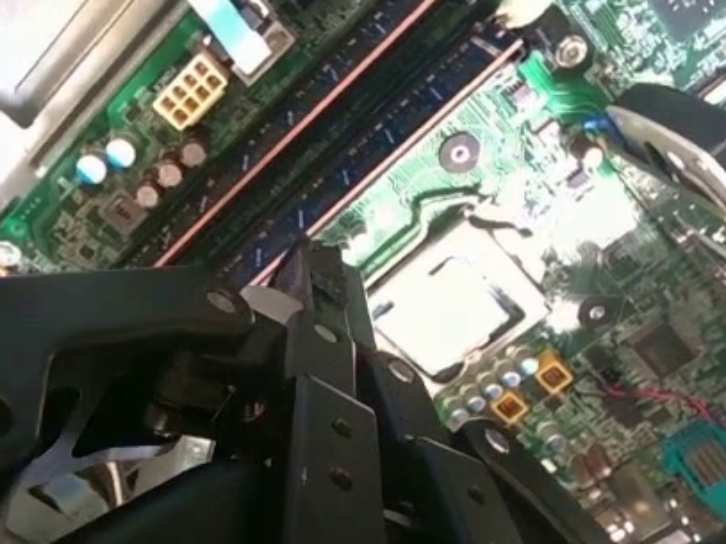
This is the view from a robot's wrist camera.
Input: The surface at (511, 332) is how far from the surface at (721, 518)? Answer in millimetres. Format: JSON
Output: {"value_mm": 97}
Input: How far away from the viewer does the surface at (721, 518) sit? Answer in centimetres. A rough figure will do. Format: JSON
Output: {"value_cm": 24}
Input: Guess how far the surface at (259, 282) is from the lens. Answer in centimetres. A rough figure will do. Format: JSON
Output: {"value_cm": 19}
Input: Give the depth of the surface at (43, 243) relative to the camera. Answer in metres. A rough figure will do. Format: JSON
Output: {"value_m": 0.21}
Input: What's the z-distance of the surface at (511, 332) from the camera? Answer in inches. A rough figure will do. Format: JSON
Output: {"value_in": 9}
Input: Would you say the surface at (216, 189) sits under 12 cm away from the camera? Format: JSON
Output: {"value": false}
